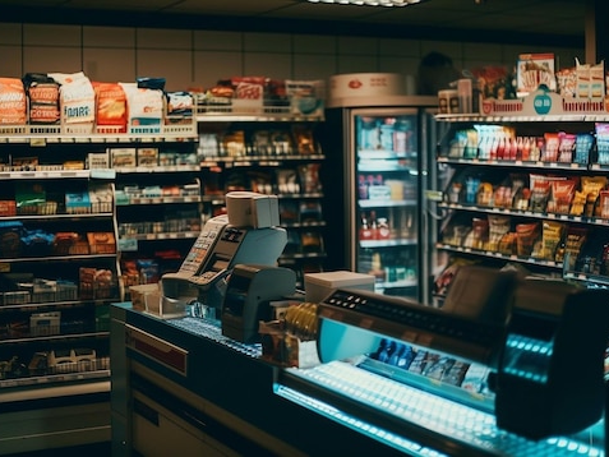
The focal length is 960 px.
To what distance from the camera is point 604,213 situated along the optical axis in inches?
256

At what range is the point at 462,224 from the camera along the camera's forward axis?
8151 mm

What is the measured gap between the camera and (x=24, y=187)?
6901 millimetres

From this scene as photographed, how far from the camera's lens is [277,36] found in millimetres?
9052

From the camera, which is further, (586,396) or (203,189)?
(203,189)

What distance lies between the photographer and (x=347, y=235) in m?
8.64

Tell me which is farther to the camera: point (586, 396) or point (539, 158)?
point (539, 158)

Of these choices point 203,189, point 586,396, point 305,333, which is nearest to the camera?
point 586,396

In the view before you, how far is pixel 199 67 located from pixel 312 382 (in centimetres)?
557

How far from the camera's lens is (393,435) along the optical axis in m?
3.16

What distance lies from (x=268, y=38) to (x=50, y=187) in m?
2.77

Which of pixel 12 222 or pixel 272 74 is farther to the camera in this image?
pixel 272 74

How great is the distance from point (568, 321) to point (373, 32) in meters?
7.09

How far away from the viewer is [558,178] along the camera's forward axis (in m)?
6.99

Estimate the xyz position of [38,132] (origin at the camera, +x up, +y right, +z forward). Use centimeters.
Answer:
(68, -187, 680)

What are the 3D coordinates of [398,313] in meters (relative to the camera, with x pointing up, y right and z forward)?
(-0.30, 0.34, 3.42)

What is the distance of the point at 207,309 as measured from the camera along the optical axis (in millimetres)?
4993

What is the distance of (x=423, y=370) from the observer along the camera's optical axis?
142 inches

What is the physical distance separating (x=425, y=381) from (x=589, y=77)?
3672 mm

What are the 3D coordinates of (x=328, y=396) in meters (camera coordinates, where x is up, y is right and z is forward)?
(-0.60, 0.09, 3.46)

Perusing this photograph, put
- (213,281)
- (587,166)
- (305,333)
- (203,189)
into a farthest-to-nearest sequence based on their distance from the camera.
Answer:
(203,189) > (587,166) > (213,281) > (305,333)

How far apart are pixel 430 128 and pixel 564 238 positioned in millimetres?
2098

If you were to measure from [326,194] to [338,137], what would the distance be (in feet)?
1.86
